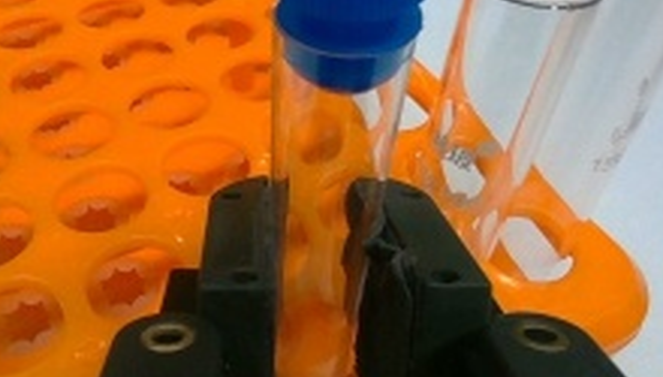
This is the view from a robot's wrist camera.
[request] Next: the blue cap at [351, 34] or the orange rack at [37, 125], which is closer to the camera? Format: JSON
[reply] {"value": "blue cap"}
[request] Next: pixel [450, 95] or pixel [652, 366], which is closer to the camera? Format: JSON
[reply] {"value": "pixel [450, 95]"}
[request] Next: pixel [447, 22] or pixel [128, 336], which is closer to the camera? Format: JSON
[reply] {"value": "pixel [128, 336]"}
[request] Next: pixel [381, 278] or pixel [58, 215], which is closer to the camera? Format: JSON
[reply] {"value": "pixel [381, 278]"}
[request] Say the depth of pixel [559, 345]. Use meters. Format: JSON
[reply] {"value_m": 0.073}
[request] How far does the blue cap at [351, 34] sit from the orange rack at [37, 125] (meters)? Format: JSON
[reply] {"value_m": 0.110}
